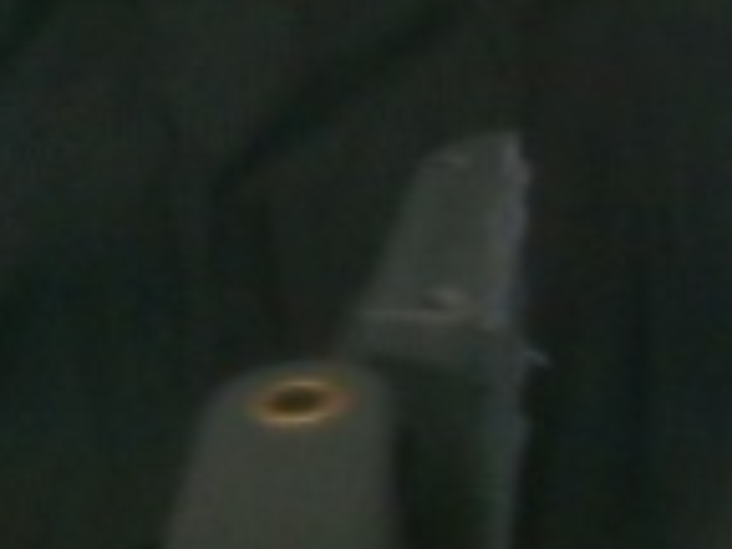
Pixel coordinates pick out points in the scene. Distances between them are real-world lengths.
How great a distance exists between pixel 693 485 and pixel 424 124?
0.178 feet

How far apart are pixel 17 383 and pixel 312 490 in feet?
0.258

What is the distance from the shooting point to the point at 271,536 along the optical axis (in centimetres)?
6.1

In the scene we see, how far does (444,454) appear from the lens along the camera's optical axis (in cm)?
7.4

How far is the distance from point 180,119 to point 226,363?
3.9cm

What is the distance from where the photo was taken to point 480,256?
0.276ft

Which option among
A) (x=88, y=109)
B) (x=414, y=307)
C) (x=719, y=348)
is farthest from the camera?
(x=88, y=109)

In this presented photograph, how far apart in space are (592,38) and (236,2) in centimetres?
5.0

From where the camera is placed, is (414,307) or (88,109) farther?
(88,109)

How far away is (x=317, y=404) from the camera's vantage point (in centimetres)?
7.3

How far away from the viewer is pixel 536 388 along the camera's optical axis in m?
0.121

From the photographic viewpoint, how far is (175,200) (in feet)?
0.463

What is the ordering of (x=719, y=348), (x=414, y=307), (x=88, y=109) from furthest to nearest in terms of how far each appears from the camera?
(x=88, y=109) > (x=719, y=348) > (x=414, y=307)

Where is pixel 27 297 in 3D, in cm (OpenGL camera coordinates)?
(-3.7, -0.2, -13.4)

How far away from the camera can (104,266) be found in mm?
134

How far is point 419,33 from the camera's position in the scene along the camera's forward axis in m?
0.145

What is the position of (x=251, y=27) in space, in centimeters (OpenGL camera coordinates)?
(-1.5, 3.4, -15.4)

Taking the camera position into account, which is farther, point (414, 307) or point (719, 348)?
point (719, 348)

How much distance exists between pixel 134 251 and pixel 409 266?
5.8 cm

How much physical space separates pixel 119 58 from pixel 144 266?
1.50 inches

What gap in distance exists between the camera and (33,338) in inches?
5.29

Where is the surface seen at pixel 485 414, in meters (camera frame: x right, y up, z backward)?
(0.008, -0.009, -0.074)
